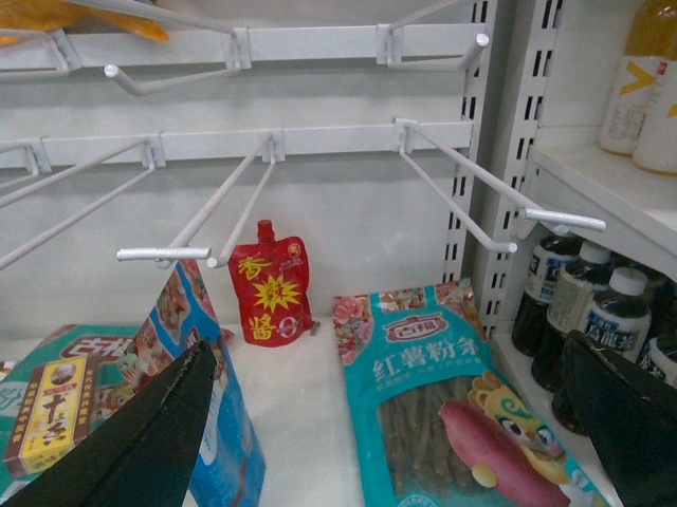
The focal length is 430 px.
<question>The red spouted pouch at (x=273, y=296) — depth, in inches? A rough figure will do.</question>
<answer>Approx. 21 inches.</answer>
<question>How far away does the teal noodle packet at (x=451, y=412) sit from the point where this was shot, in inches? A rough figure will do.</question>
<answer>Approx. 16 inches.</answer>
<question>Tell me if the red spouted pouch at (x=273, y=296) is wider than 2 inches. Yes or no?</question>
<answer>Yes.</answer>
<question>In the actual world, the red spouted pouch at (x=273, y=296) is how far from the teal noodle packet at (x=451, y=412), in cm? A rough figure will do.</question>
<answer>Approx. 25 centimetres.</answer>
